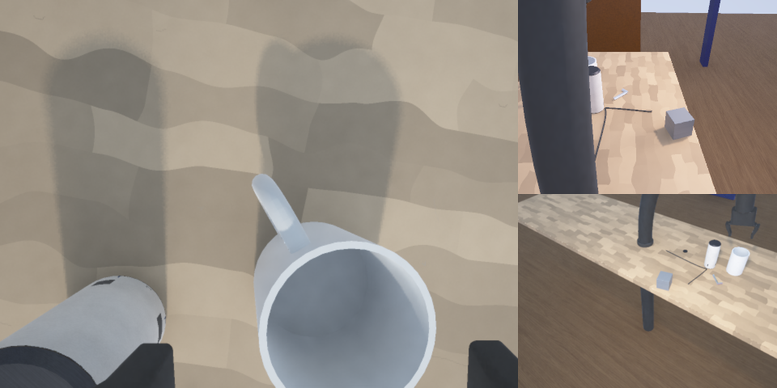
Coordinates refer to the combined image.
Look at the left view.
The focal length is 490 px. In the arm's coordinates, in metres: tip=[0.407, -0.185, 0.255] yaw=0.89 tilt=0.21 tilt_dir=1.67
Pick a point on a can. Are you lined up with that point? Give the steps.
Can: at (78, 338)
Spot straight below the gripper: (277, 266)
Gap right in the image ≈ -0.079 m
Gap up in the image ≈ -0.006 m
Image right, in the arm's axes = (cos(yaw), sin(yaw)) = (cos(0.89), sin(0.89)) = (0.629, 0.777)
Image up, in the arm's axes = (-sin(yaw), cos(yaw)) = (-0.777, 0.629)
Move = gap right × image right + gap up × image up = -0.079 × (0.629, 0.777) + (-0.006) × (-0.777, 0.629) = (-0.045, -0.065) m
New position = tip + move = (0.407, -0.185) + (-0.045, -0.065) = (0.362, -0.250) m
Length of the move = √((-0.045)² + (-0.065)²) = 0.079 m
Lined up (within 0.02 m)? 0.079 ≥ 0.02, so no
